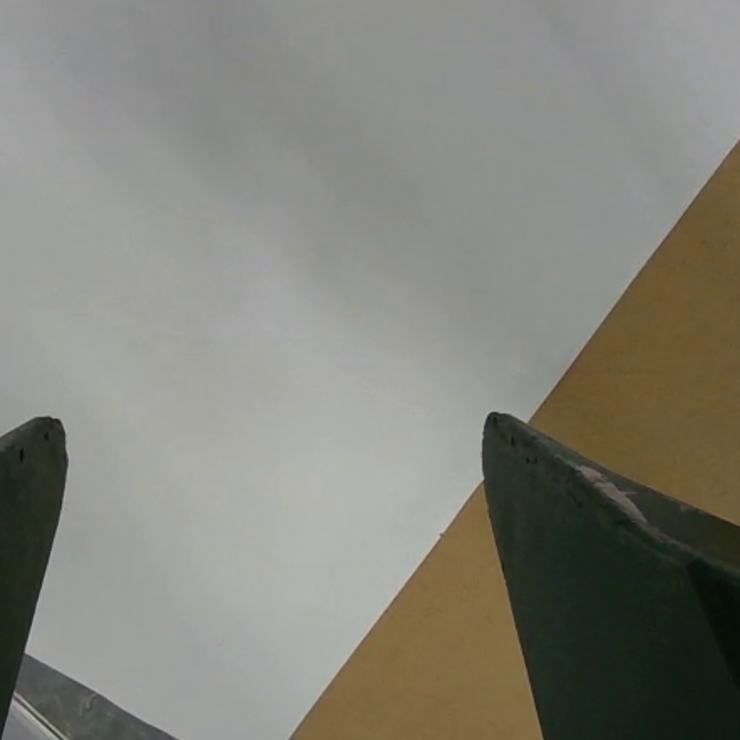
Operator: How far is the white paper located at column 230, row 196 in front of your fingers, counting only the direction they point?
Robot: 0.095 metres
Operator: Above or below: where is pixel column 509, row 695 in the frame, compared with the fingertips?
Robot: below
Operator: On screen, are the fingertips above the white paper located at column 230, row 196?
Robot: no
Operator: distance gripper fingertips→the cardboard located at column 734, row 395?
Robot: 0.150 metres
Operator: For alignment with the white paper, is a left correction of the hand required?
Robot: yes
